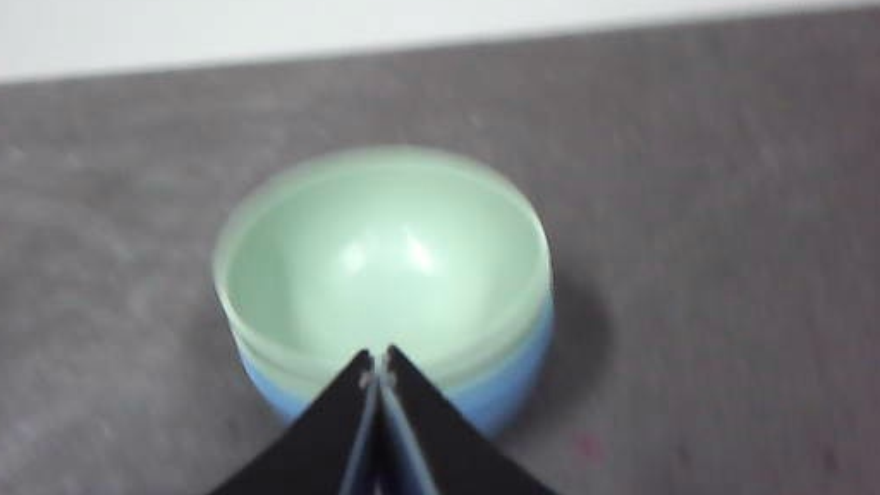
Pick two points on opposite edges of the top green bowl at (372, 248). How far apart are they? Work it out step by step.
Real size ≈ 13.7 cm
Edges: (213, 269), (548, 261)
Size in the image = √((548 - 213)² + (269 - 261)²) = 335 px
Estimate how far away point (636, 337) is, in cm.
37.8
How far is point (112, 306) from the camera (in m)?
0.47
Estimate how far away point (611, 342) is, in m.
0.38
